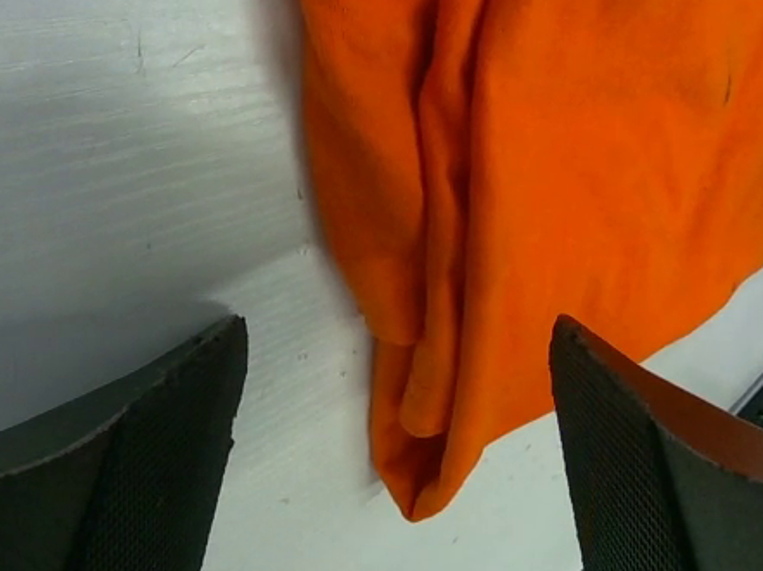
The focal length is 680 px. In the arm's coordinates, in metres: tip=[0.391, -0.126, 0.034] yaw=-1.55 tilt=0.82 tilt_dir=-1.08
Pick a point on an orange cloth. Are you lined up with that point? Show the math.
Orange cloth: pixel (559, 19)
Spot straight below the gripper: (316, 308)
Offset right in the image ≈ 0.041 m
Offset up in the image ≈ 0.067 m
Image right, in the arm's axes = (cos(yaw), sin(yaw)) = (cos(-1.55), sin(-1.55)) = (0.021, -1.000)
Image up, in the arm's axes = (-sin(yaw), cos(yaw)) = (1.000, 0.021)
Move = offset right * image right + offset up * image up = 0.041 * (0.021, -1.000) + 0.067 * (1.000, 0.021) = (0.068, -0.040) m
New position = tip + move = (0.391, -0.126) + (0.068, -0.040) = (0.459, -0.166) m
Length of the move = sqrt(0.068^2 + (-0.040)^2) = 0.079 m
Lined up (within 0.02 m)? 0.079 >= 0.02, so no
